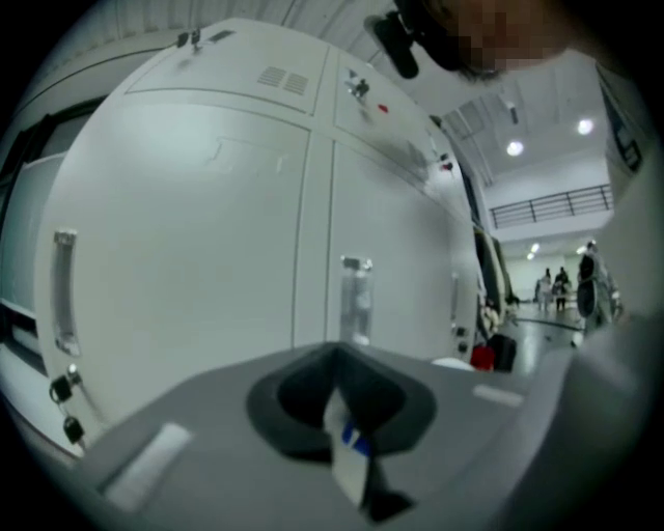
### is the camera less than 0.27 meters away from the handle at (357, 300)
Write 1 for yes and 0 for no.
1

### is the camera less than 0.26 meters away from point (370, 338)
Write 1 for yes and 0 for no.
1

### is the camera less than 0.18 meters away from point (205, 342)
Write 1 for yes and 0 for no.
1

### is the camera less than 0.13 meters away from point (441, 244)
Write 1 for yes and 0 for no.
0

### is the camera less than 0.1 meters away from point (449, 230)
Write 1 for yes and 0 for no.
0

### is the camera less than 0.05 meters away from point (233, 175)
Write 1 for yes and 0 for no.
0

